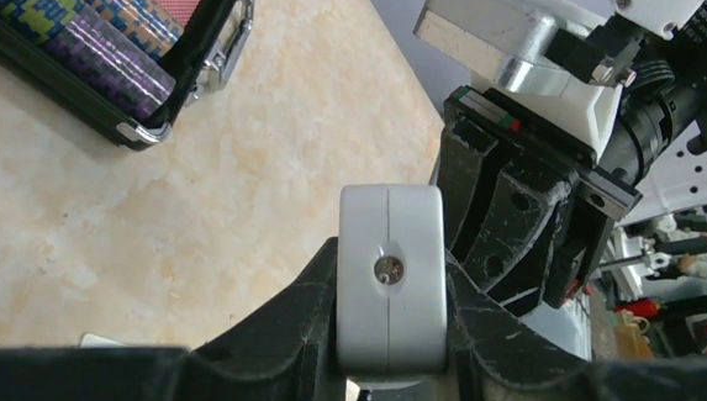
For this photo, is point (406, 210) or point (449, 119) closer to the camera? Point (406, 210).
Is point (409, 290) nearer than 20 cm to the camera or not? Yep.
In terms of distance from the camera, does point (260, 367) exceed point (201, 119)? Nope.
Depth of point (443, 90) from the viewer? Around 85.3 cm.
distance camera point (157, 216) Around 36.8 cm.
